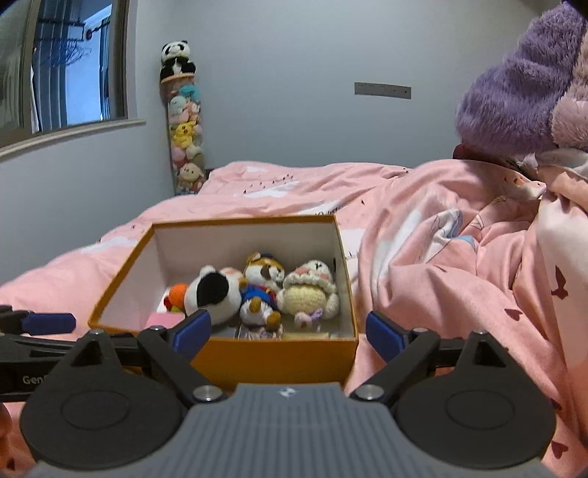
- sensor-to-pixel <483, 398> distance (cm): 5
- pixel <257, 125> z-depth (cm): 196
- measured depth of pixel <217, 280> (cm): 32
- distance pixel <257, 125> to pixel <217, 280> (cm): 192
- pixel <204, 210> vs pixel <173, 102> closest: pixel <204, 210>
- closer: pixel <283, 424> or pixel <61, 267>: pixel <283, 424>
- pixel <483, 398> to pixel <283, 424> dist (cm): 5
